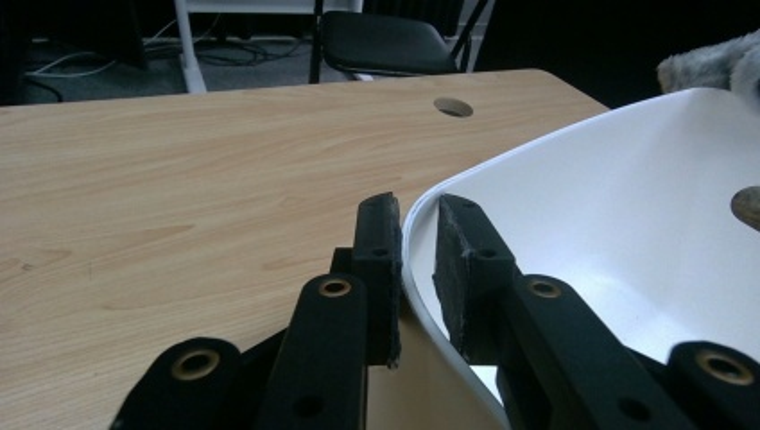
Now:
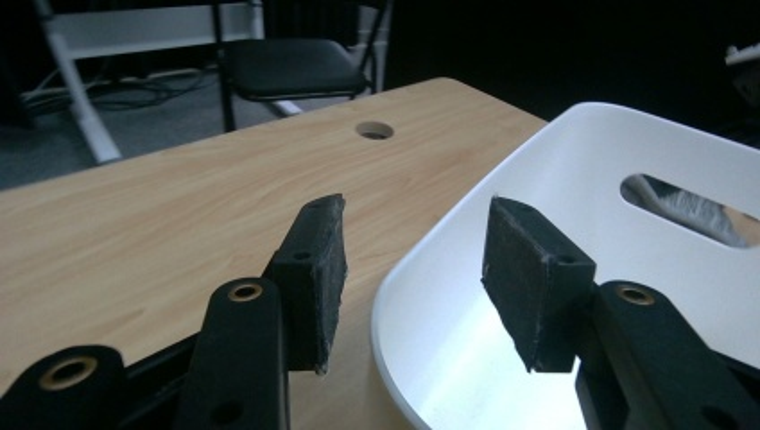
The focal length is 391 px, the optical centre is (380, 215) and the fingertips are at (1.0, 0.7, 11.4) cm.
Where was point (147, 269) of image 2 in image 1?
[205, 191]
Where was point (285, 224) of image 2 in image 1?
[343, 178]
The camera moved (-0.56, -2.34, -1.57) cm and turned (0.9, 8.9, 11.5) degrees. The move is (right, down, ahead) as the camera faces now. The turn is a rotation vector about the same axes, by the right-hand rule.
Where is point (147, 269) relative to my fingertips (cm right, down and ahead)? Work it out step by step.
Same point in image 1: (205, 191)
Lens distortion: small
Without the rotation = (205, 191) rotated by (-0.9, -8.9, -11.5) degrees = (126, 240)
Disparity in y = 240 - 269 = -29 px
Pixels from centre = 240 - 215 = 25 px
Depth = (focal length * move down - pixels from centre * move ahead) / disparity = (391 * (-2.34) - 25 * (-1.57)) / (-29) = (-914.94 - (-39.25)) / (-29) = -875.69 / (-29) = 30.2 cm
Right of the camera = (x - centre x) * depth / focal length = (147 - 380) * 30.2 / 391 = -18.0 cm
Down from the camera = (y - centre y) * depth / focal length = (269 - 215) * 30.2 / 391 = 4.2 cm
From the fingertips = (right, down, depth) - fingertips = (-18.0, 4.2, 30.2) - (1.0, 0.7, 11.4) = (-19.0, 3.5, 18.8) cm
If I closed now, would that point be between the fingertips? no
